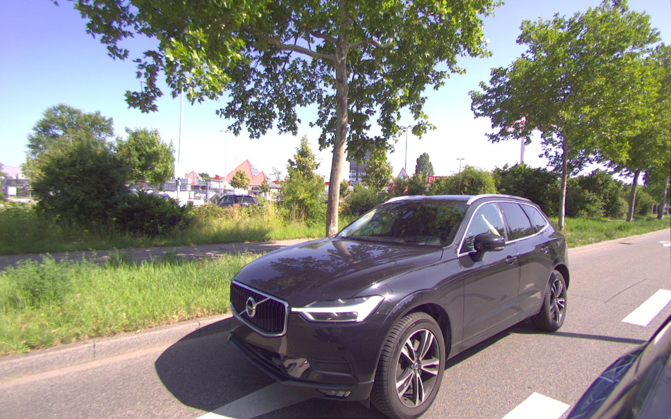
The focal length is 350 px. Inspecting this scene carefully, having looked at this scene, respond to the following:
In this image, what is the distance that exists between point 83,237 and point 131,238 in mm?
1304

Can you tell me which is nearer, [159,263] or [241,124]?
[159,263]

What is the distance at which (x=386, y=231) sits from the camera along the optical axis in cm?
465

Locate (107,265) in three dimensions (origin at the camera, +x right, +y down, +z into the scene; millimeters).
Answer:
(-4101, 1051, 6362)

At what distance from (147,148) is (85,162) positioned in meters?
20.7

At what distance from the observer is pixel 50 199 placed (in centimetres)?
1110

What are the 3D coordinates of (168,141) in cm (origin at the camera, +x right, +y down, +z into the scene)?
(-1498, -565, 3199)

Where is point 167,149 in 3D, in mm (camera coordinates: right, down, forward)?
(-15236, -5070, 32435)

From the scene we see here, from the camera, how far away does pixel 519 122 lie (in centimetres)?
1818

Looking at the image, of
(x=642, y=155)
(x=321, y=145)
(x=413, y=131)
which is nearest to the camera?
(x=413, y=131)

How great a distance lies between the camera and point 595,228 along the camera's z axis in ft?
56.5

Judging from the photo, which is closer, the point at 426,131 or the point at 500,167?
the point at 426,131

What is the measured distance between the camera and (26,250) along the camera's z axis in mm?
9156

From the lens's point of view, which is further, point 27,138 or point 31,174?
point 27,138

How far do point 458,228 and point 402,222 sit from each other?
162cm

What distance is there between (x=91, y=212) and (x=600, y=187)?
184 feet

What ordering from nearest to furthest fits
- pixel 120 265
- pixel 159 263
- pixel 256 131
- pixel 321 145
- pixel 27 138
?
pixel 120 265 < pixel 159 263 < pixel 256 131 < pixel 321 145 < pixel 27 138

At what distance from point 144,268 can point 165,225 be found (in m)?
6.86

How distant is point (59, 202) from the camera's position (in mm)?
10583

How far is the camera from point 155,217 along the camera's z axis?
475 inches

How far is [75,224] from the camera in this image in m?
10.9

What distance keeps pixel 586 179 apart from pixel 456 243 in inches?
2192

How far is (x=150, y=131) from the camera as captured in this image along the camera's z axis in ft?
101
